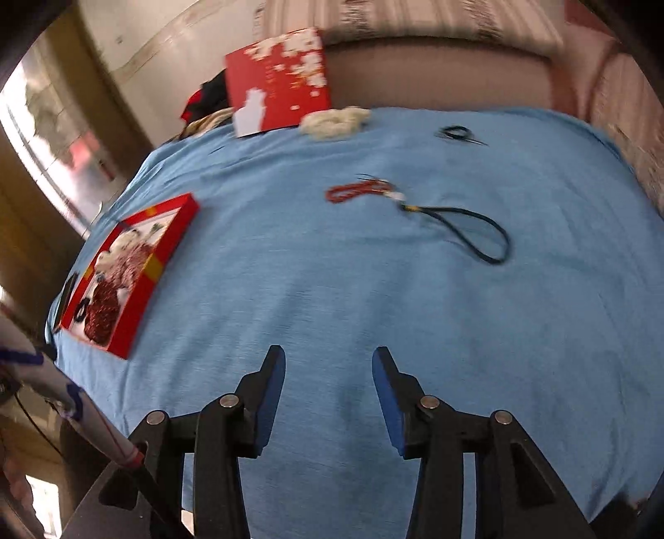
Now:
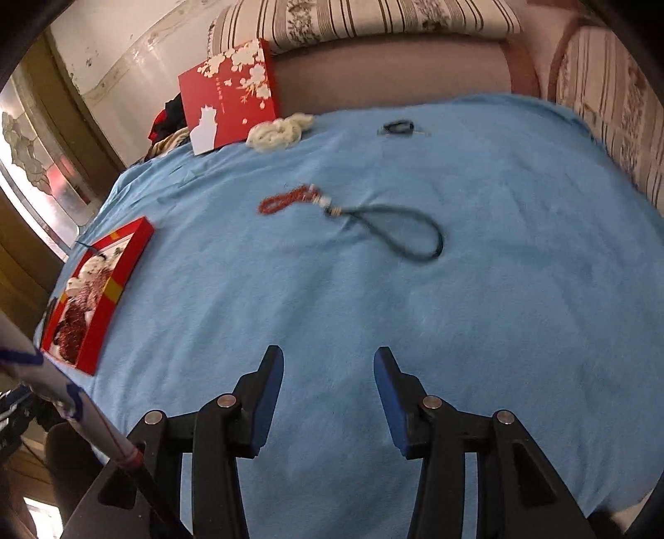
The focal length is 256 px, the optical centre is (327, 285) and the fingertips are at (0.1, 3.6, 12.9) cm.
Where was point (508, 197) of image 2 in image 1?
[558, 211]
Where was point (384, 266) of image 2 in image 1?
[462, 266]
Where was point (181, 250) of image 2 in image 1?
[235, 232]
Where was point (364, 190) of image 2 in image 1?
[432, 191]
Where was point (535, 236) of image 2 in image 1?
[581, 250]
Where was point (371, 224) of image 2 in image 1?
[449, 223]
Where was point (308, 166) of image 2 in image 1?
[373, 159]
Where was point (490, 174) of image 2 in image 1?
[542, 188]
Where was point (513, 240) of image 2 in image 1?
[564, 252]
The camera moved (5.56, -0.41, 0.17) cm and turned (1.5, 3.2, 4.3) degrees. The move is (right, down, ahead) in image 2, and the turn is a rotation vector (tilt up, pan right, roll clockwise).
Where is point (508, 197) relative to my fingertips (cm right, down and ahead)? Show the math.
Match in image 1: (558, 211)
Lens distortion: too large to triangulate
Depth ≈ 20.4 cm
Right of the camera ≈ 18.8 cm
Down from the camera ≈ -9.2 cm
From the fingertips = (right, down, depth) - fingertips = (18.8, -9.2, 20.4) - (0.1, 3.6, 12.9) = (18.7, -12.8, 7.5) cm
Between the fingers? no
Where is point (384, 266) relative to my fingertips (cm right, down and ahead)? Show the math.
Match in image 1: (462, 266)
Lens distortion: too large to triangulate
Depth ≈ 20.3 cm
Right of the camera = (x - centre x) × depth / focal length = (384 - 327) × 20.3 / 256 = 4.5 cm
Down from the camera = (y - centre y) × depth / focal length = (266 - 285) × 20.3 / 256 = -1.5 cm
From the fingertips = (right, down, depth) - fingertips = (4.5, -1.5, 20.3) - (0.1, 3.6, 12.9) = (4.4, -5.1, 7.4) cm
Between the fingers? no
